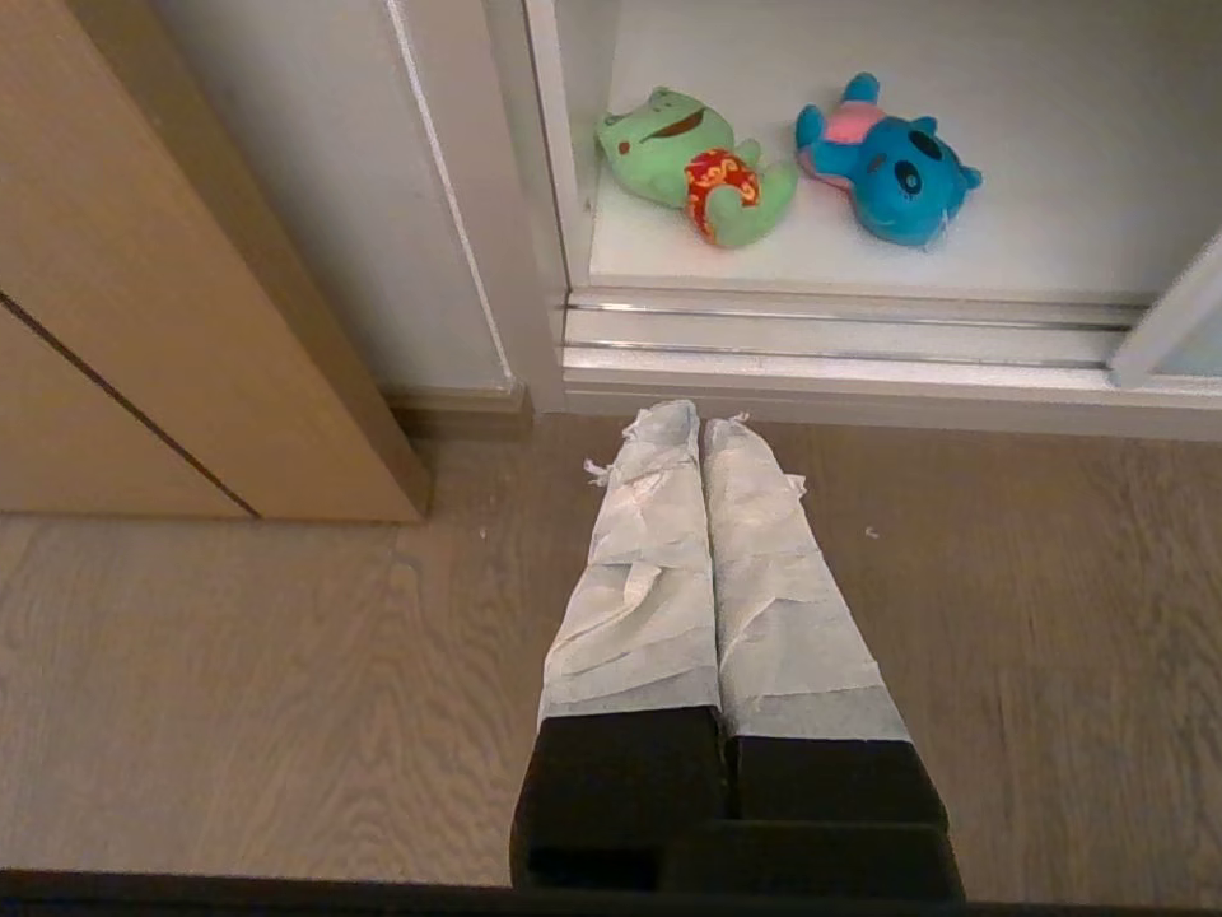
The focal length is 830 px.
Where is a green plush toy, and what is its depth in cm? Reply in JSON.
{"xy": [677, 163], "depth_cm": 75.4}
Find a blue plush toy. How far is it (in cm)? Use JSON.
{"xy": [875, 154], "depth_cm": 73.1}
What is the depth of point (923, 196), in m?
0.723
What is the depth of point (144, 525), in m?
0.796
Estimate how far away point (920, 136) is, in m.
0.733
